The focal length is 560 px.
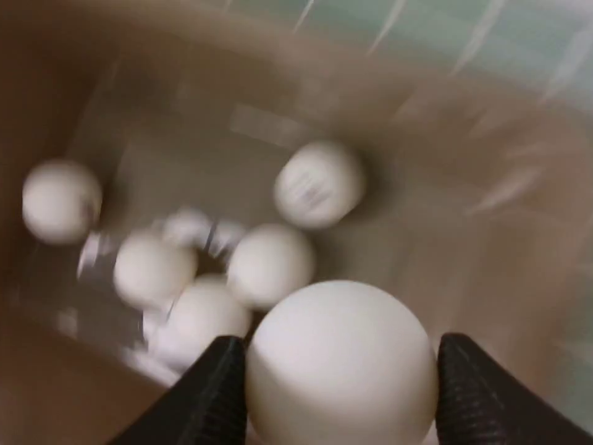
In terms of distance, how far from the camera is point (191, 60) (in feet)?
0.897

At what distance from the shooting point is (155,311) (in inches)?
11.96

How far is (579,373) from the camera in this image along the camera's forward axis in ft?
0.832

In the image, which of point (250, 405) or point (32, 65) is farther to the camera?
point (32, 65)

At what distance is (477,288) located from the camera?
26.8 cm

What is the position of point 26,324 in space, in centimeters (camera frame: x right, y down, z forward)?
(-14.0, 5.3, 29.8)

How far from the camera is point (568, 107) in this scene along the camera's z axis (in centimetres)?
18.4

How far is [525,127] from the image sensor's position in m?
0.193

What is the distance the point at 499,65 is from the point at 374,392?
240mm

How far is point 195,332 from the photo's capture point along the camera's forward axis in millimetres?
264

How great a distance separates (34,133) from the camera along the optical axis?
0.984 feet

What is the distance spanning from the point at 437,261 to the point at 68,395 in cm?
18.5

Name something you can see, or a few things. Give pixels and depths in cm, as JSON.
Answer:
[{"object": "sixth ball", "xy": [339, 364], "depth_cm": 10.1}]

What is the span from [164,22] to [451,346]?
0.649 ft

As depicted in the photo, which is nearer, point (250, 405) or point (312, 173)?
point (250, 405)

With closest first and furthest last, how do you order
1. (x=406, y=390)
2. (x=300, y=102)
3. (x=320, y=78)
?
(x=406, y=390) → (x=320, y=78) → (x=300, y=102)

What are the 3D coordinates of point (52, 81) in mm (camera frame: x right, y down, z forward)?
(-126, -73, 299)

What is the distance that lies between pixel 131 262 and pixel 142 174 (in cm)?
6.6
